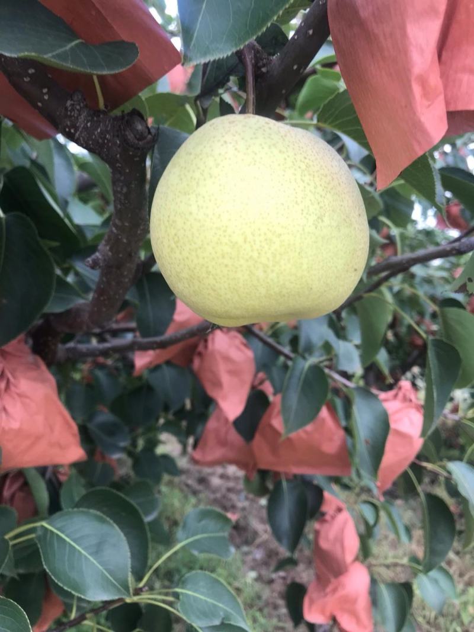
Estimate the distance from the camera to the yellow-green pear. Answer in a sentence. The yellow-green pear sits 28.9cm from the camera.
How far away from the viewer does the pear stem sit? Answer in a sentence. The pear stem appears at a camera distance of 31.7cm.
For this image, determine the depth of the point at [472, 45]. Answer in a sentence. The range from the camera to the point at [472, 45] is 27.4cm.
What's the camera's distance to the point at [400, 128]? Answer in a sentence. The estimated depth of the point at [400, 128] from the camera is 27.4cm.
